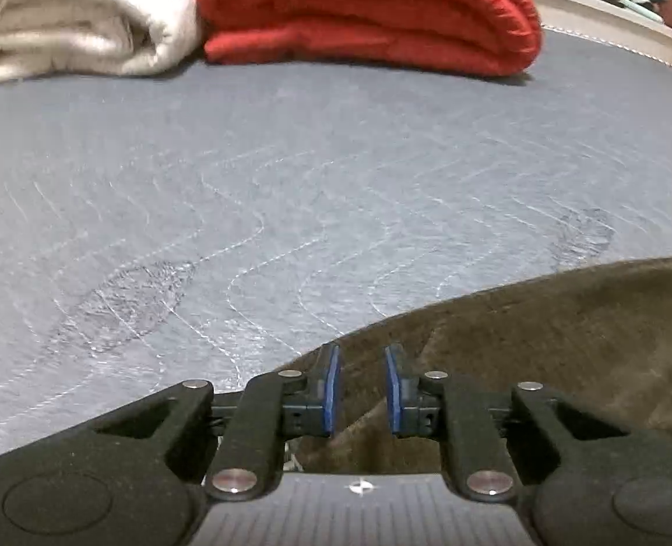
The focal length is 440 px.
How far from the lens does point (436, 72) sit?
2.220 feet

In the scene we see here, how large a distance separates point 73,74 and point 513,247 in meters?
0.773

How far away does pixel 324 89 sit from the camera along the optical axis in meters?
0.595

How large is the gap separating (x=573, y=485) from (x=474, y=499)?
0.65 inches

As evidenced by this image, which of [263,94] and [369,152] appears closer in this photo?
[369,152]

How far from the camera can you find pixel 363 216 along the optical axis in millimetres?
405

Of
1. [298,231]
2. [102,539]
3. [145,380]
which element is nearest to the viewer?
[102,539]

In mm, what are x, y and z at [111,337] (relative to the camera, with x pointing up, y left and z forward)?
(-50, 170, 296)

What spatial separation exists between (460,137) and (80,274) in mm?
463

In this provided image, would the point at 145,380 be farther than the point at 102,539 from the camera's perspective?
Yes

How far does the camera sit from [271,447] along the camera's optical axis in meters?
0.075

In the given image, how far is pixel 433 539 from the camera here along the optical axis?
0.050m

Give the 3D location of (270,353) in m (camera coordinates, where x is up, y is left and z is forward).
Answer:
(-0.056, 0.046, 0.299)

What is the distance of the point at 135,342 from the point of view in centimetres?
29.5

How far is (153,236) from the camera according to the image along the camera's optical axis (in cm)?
37.1

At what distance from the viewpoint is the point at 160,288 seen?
1.084 feet

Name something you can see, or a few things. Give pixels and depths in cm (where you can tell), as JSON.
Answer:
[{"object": "sill", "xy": [612, 9], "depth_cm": 97.0}, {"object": "pants", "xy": [640, 338]}, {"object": "mattress", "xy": [319, 187], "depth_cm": 43.2}]

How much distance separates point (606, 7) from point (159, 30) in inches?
49.97
